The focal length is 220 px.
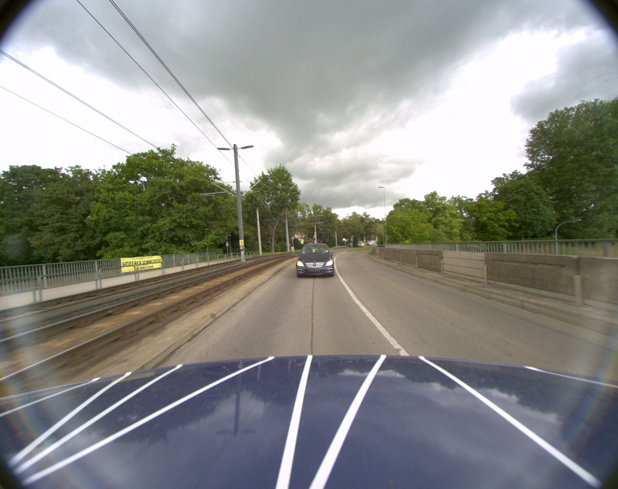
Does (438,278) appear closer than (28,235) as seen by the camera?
Yes

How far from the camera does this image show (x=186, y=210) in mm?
24120

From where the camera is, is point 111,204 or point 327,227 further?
point 327,227

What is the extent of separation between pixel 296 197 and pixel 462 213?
3876 cm

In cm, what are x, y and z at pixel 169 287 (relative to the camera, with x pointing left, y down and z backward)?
(520, 150, -804)

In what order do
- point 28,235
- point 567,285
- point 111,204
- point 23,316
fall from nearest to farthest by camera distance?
point 567,285
point 23,316
point 111,204
point 28,235

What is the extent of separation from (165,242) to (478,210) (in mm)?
63059

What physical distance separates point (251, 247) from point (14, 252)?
108ft

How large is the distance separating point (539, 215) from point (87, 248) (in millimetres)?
85157

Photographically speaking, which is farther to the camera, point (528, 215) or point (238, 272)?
point (528, 215)

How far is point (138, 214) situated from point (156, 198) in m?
2.95

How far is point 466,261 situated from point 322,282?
481 cm

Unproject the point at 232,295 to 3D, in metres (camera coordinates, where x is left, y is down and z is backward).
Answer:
(2.61, 1.62, -7.32)

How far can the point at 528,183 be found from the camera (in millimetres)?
49963

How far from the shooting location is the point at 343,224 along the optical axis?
3108 inches

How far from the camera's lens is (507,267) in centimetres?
537

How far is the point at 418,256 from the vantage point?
10.2 metres

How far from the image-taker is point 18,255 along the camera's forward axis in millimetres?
30999

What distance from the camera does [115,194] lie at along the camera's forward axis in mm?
24119

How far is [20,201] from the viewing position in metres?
32.3

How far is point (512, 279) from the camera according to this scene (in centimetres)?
529

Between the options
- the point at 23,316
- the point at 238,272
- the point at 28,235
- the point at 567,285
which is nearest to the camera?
the point at 567,285

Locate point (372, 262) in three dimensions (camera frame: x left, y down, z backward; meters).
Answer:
(-4.39, 1.09, -15.23)
